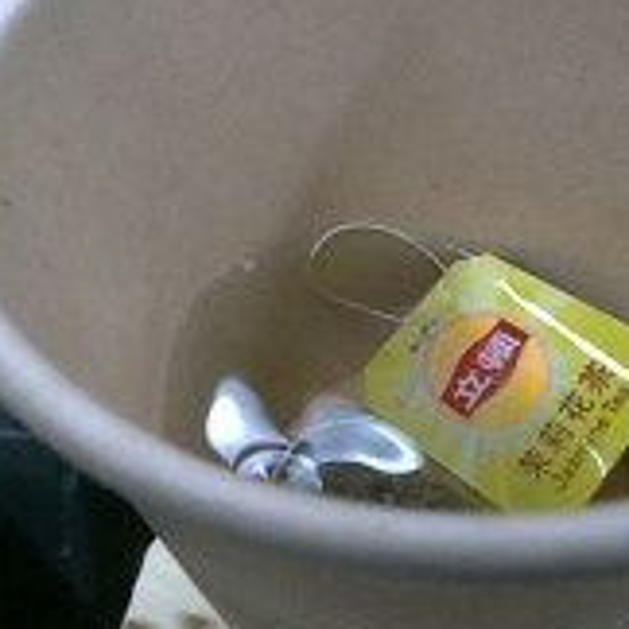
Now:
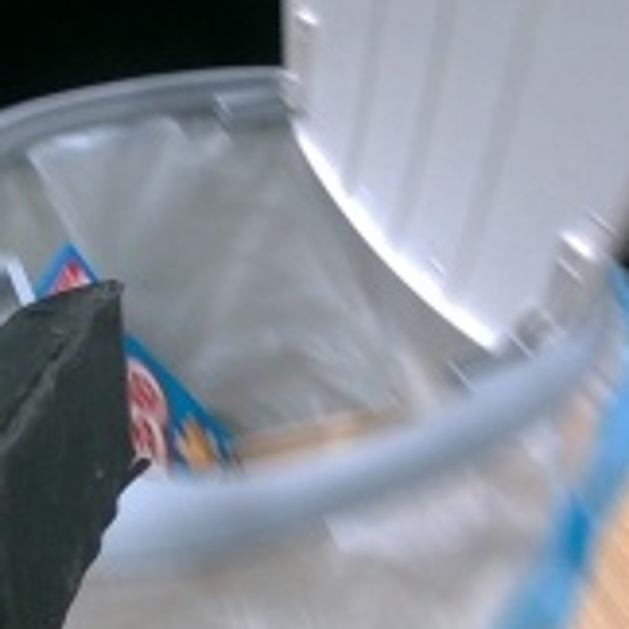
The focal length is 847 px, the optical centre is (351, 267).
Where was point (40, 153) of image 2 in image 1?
out of view
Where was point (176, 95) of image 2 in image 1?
out of view
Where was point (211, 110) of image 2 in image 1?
out of view
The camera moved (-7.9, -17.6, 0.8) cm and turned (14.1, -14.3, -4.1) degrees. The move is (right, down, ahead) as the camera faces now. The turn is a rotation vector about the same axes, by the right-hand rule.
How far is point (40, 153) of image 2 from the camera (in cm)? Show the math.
Same point in image 1: out of view, so can't triangulate
Estimated depth ≈ 28.6 cm
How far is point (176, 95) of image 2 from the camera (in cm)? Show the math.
Same point in image 1: out of view, so can't triangulate
Estimated depth ≈ 30.9 cm
